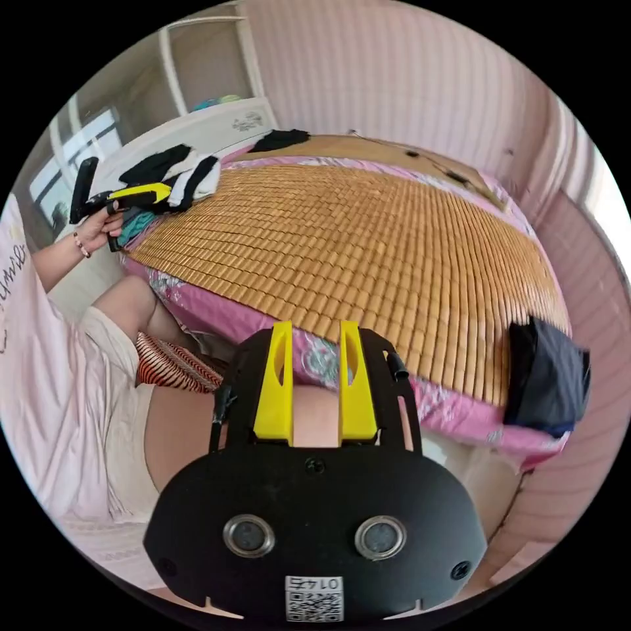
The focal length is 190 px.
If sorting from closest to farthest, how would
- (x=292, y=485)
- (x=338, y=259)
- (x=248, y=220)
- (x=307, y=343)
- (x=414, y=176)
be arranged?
(x=292, y=485)
(x=307, y=343)
(x=338, y=259)
(x=248, y=220)
(x=414, y=176)

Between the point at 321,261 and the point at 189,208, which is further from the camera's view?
the point at 189,208

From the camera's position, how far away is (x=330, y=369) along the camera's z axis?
1.047 feet

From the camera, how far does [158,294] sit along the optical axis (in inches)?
20.63

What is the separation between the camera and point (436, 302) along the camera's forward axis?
1.128 ft

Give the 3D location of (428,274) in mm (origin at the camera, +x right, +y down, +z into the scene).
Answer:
(271, -113, 377)

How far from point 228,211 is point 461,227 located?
0.850 meters

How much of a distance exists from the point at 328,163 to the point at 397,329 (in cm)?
98.5

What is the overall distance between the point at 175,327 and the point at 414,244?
91.3 cm

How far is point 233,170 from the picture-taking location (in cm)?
91.0

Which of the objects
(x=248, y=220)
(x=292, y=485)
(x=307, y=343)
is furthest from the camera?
(x=248, y=220)

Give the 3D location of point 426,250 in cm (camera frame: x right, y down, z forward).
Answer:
(29.9, -19.1, 41.5)

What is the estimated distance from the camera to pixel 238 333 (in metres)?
0.384

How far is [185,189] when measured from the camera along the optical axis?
1.908ft

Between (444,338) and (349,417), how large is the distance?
0.344m

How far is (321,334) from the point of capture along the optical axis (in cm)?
33.4

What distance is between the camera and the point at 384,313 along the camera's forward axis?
0.342 meters

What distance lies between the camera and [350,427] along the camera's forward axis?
6.0cm

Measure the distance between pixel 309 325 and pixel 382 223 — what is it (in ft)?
1.264

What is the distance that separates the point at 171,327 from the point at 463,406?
960mm

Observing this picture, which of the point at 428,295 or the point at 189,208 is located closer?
the point at 428,295

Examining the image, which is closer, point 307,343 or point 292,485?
point 292,485

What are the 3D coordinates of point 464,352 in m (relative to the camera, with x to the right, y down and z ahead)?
(0.296, 0.058, 0.288)
